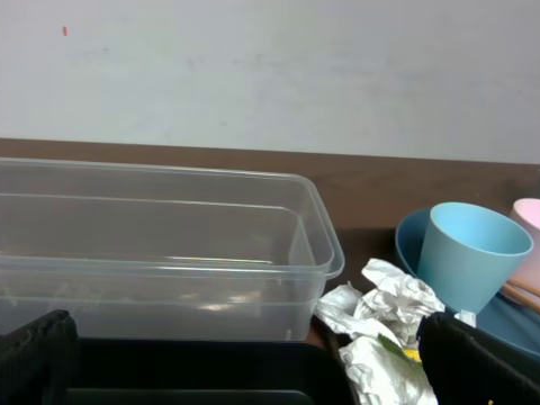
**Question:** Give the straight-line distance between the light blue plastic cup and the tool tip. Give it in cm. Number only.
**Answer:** 25.5

